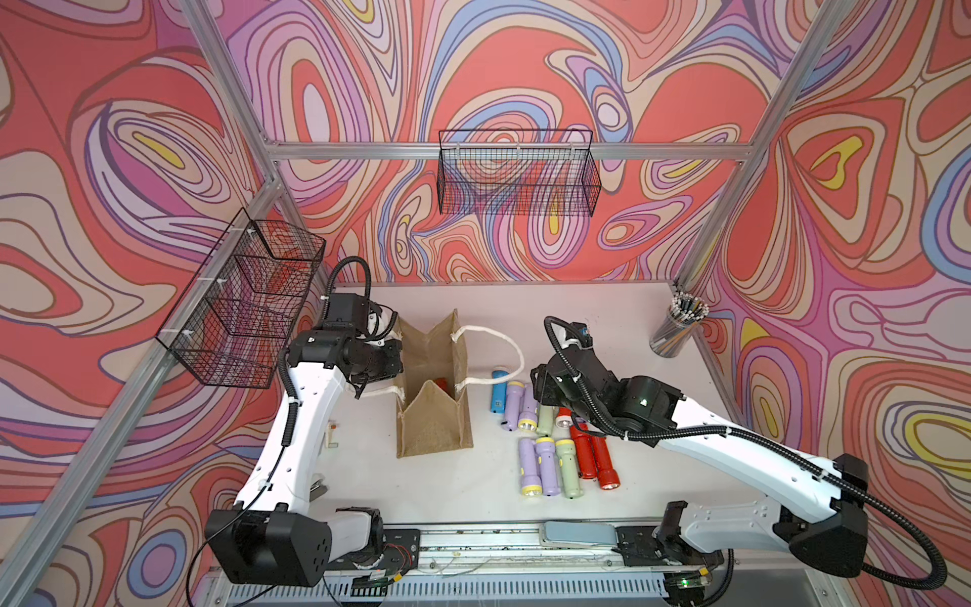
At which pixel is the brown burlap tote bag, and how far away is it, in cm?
(433, 410), 78.1 cm
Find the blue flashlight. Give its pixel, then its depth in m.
(498, 400), 0.933 m
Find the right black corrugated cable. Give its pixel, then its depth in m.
(939, 583), 0.371 m
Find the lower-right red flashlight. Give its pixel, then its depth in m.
(609, 479), 0.813 m
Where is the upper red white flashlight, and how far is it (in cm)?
(562, 429), 90.4 cm
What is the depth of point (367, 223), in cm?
108.8
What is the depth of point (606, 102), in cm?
85.7
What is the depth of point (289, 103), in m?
0.835
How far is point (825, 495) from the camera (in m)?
0.402
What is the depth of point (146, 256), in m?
0.605
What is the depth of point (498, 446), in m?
0.889
